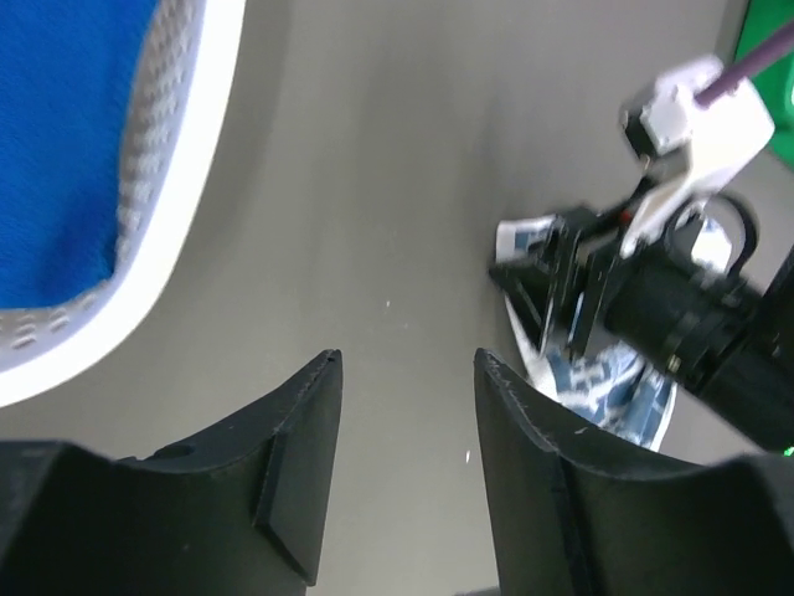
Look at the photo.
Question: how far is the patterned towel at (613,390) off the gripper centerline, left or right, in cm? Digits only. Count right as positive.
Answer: 16.2

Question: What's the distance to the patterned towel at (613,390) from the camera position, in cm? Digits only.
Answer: 37.7

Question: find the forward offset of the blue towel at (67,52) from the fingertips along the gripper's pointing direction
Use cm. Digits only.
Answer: 7.4

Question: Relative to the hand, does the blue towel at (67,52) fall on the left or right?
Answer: left

